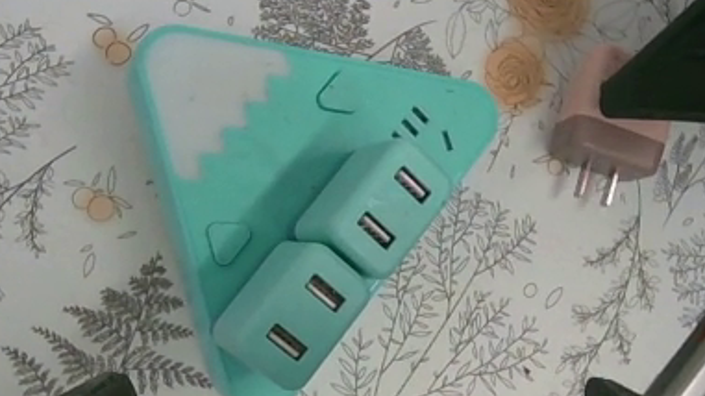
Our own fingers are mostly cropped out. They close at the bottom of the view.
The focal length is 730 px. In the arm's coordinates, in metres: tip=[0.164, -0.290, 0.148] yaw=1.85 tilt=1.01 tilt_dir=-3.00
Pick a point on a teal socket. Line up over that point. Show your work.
Teal socket: pixel (293, 311)
Going straight down, the gripper lands at: (313, 391)
Offset right in the image ~ -0.006 m
Offset up in the image ~ 0.022 m
Image right, in the arm's axes = (cos(yaw), sin(yaw)) = (cos(1.85), sin(1.85)) = (-0.276, 0.961)
Image up, in the arm's axes = (-sin(yaw), cos(yaw)) = (-0.961, -0.276)
Move = offset right * image right + offset up * image up = -0.006 * (-0.276, 0.961) + 0.022 * (-0.961, -0.276) = (-0.019, -0.012) m
New position = tip + move = (0.164, -0.290) + (-0.019, -0.012) = (0.145, -0.302) m
Length of the move = sqrt((-0.019)**2 + (-0.012)**2) = 0.022 m
Lined up before the move (within 0.02 m)? 0.022 >= 0.02, so no
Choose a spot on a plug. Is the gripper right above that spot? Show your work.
Plug: pixel (380, 204)
Going straight down, the gripper lands at: (313, 391)
Offset right in the image ~ 0.019 m
Offset up in the image ~ 0.054 m
Image right, in the arm's axes = (cos(yaw), sin(yaw)) = (cos(1.85), sin(1.85)) = (-0.276, 0.961)
Image up, in the arm's axes = (-sin(yaw), cos(yaw)) = (-0.961, -0.276)
Move = offset right * image right + offset up * image up = 0.019 * (-0.276, 0.961) + 0.054 * (-0.961, -0.276) = (-0.057, 0.003) m
New position = tip + move = (0.164, -0.290) + (-0.057, 0.003) = (0.107, -0.287) m
Length of the move = sqrt((-0.057)**2 + 0.003**2) = 0.057 m
Lined up (within 0.02 m)? 0.057 >= 0.02, so no
